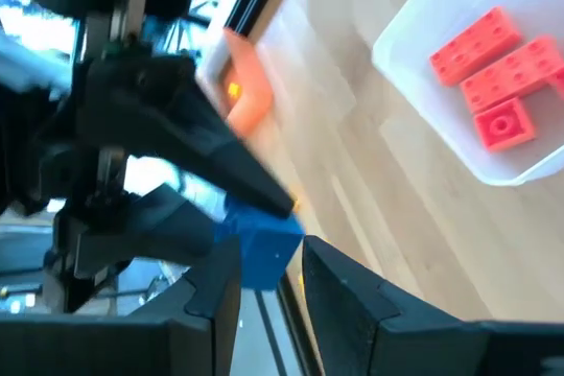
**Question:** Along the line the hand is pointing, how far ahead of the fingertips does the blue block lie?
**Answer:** 1.6 cm

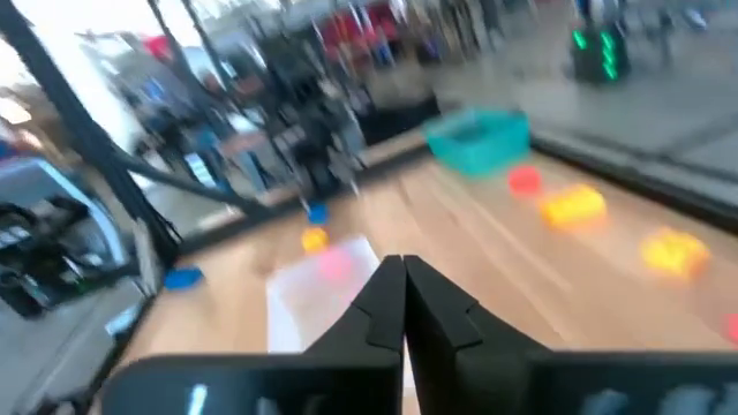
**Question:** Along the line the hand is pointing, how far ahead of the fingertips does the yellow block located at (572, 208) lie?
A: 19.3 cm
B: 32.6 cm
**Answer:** B

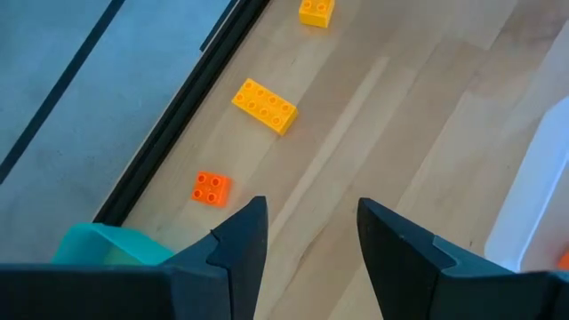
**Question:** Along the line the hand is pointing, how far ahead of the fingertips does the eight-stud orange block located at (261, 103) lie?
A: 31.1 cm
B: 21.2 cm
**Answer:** B

